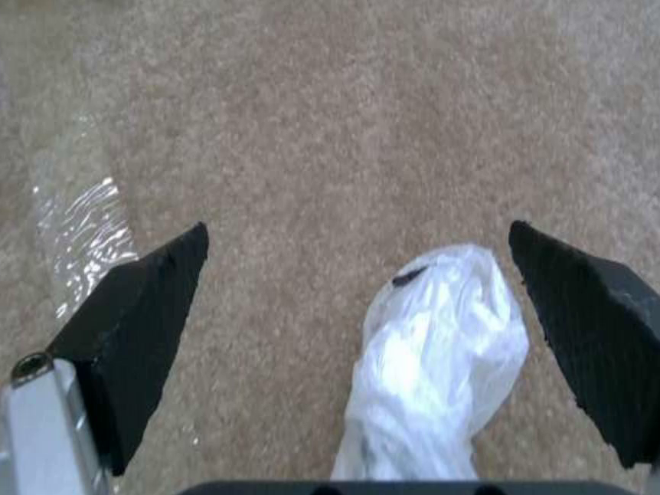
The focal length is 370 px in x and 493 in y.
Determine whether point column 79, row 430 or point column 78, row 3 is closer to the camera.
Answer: It looks like point column 79, row 430 is nearer.
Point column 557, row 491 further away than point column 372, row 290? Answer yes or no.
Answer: no
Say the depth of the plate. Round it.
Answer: I don't see a plate.
